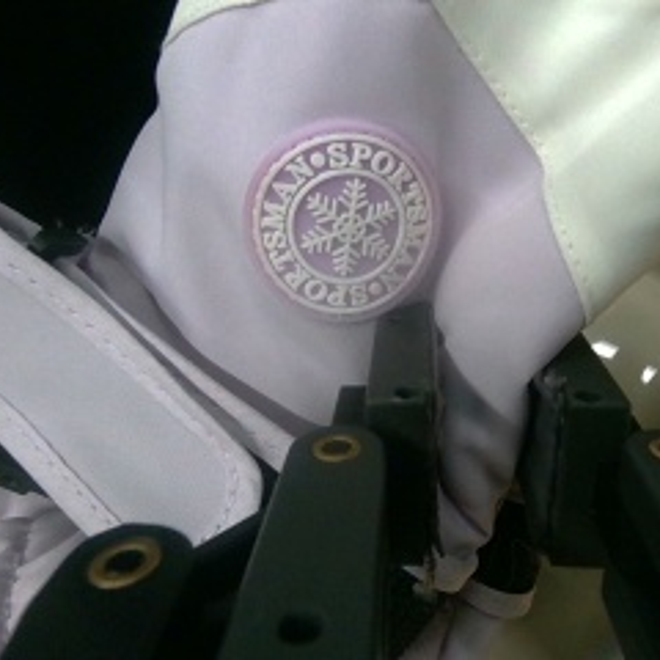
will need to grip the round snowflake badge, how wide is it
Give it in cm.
2.7 cm, roughly.

